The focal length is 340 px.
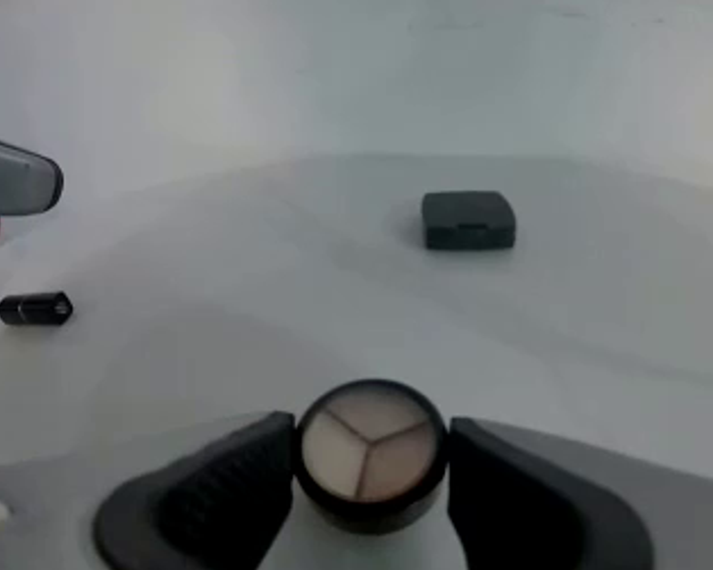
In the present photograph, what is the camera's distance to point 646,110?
302 millimetres

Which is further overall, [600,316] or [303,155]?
[303,155]

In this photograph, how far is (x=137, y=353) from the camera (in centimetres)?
19.4

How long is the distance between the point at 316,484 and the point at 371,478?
0.053ft

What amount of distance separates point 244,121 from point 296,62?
134 mm

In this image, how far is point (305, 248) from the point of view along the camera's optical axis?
0.885 ft

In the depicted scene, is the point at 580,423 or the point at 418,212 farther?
the point at 418,212

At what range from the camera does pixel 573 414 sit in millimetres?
130

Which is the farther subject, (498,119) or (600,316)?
(498,119)

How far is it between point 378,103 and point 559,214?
0.911 ft

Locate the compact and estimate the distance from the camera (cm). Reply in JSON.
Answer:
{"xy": [373, 448], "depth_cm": 10.3}

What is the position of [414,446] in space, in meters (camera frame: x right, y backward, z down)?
(0.018, -0.102, 0.050)

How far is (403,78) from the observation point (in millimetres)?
385

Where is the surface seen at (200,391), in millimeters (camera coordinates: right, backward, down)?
(-80, -167, 56)

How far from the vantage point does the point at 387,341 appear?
0.596 ft

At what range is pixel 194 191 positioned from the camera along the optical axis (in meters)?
0.432

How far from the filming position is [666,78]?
10.67 inches

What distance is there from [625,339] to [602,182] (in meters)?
0.245
